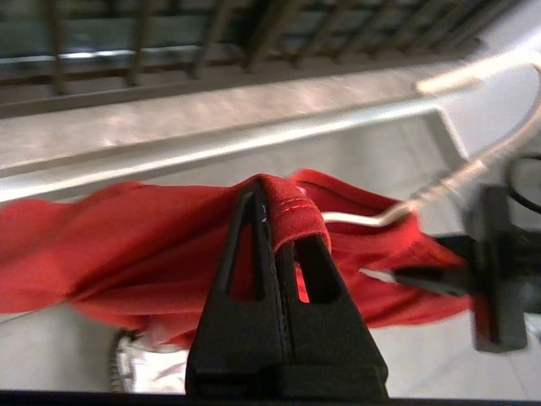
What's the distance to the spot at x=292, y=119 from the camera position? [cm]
97.5 centimetres.
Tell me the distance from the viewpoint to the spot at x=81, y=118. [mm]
690 millimetres.
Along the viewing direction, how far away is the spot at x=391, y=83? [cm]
118.5 centimetres.
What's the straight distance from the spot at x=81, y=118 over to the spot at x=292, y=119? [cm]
51.7 centimetres.
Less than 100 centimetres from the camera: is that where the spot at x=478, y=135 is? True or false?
False.
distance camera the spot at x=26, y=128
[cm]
63.8 centimetres.
